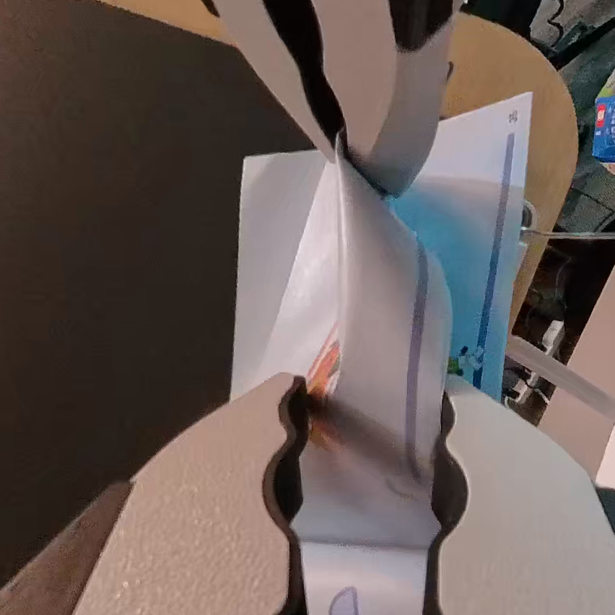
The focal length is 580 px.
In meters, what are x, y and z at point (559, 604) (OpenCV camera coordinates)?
(0.032, 0.038, 0.064)

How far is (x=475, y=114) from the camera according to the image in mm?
180

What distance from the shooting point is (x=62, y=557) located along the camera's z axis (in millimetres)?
77

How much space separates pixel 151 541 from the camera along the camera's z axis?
0.079m

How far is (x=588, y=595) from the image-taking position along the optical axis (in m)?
0.065

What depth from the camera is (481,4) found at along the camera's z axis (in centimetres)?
202.0

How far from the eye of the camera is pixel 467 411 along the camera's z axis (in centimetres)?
10.7

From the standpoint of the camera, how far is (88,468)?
206 millimetres

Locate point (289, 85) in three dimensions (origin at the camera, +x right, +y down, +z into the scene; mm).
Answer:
(-3, -51, 157)

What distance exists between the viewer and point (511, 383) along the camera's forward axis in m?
1.625
